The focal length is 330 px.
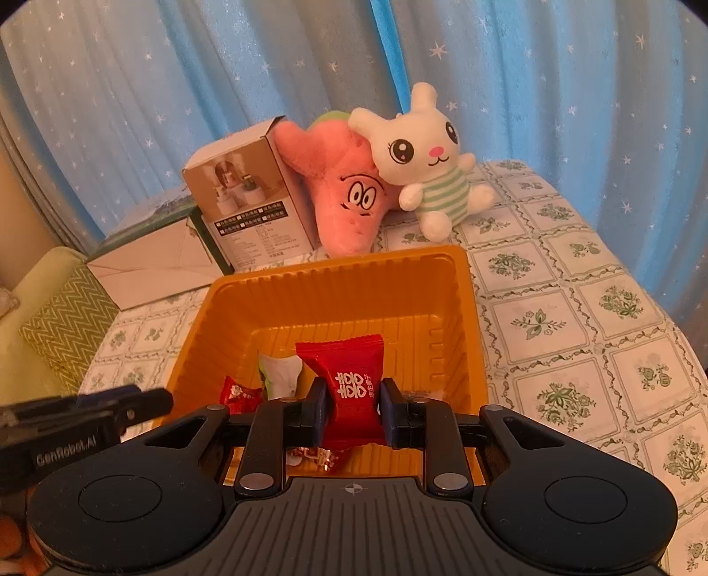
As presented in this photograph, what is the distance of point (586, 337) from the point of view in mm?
255

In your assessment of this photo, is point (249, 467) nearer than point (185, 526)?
No

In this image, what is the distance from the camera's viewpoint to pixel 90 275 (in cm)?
96.9

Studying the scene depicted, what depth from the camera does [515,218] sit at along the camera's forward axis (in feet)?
1.315

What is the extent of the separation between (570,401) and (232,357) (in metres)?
0.338

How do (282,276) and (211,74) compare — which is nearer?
(282,276)

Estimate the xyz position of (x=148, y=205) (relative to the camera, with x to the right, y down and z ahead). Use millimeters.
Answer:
(-406, -199, 544)

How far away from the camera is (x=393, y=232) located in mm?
449

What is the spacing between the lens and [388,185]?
0.420 m

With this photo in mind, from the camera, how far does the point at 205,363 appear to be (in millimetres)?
312

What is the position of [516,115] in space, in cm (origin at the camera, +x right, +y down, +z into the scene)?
(30.9, -36.1, 49.5)

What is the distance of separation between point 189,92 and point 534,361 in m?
0.845

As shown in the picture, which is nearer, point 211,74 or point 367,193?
point 367,193

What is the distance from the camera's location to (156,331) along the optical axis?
453 mm

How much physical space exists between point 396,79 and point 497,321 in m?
0.441

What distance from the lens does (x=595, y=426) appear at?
7.97 inches

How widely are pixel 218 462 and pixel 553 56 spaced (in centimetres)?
70.1

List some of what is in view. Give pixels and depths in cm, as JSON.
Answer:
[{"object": "white bunny plush", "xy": [424, 154], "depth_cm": 34.9}, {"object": "tan printed carton", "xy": [248, 200], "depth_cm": 41.4}, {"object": "pink plush", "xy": [340, 195], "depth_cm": 41.1}, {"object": "blue starred curtain", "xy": [132, 88], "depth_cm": 55.0}, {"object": "tray", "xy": [344, 284], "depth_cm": 32.3}]
